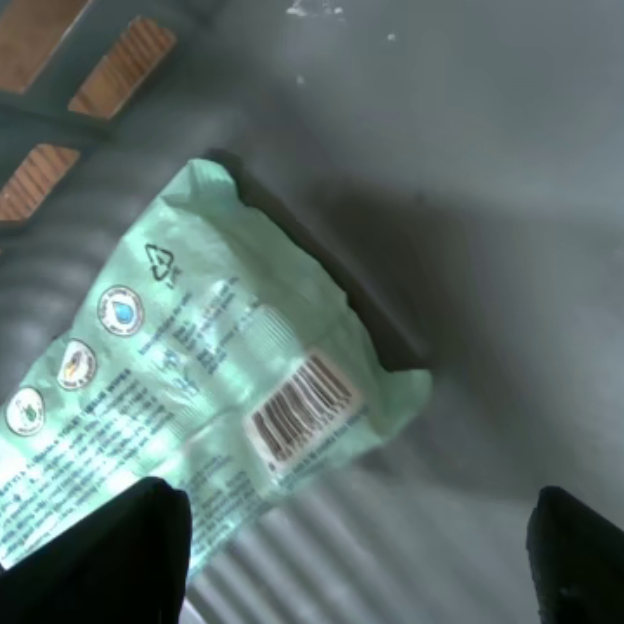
distance left right from fingers to the teal packet?
34mm left
